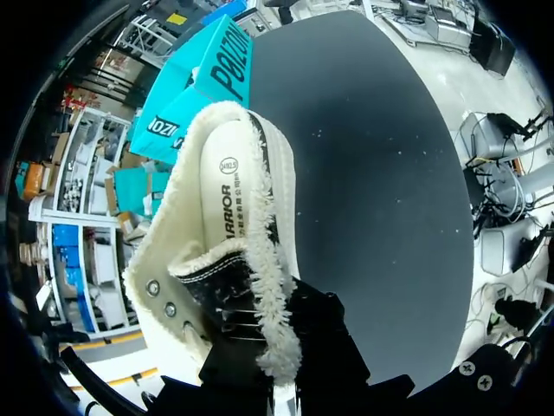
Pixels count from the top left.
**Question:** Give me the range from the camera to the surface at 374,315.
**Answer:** Approximately 215 mm.

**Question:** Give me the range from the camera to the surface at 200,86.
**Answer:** Approximately 222 mm.

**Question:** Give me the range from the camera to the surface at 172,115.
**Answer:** Approximately 261 mm.

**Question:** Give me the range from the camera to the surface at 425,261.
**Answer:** Approximately 193 mm.

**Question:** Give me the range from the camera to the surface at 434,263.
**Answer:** Approximately 186 mm.

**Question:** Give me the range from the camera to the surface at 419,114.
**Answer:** Approximately 204 mm.

